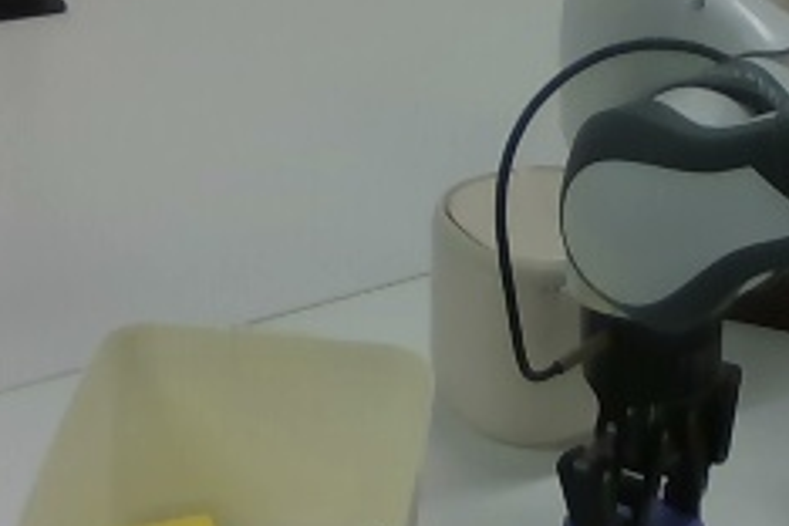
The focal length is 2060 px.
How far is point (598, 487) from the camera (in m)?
1.06
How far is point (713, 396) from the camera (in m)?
1.14
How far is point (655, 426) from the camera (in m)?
1.08
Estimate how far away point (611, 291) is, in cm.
88.7
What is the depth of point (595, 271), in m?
0.89
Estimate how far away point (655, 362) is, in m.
1.04
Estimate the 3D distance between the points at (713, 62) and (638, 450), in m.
0.23
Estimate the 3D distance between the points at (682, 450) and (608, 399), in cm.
7.3
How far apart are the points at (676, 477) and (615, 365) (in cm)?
12.4
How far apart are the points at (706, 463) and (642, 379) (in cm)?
11.0
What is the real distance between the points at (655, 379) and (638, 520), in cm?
9.1
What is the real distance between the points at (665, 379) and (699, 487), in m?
0.12
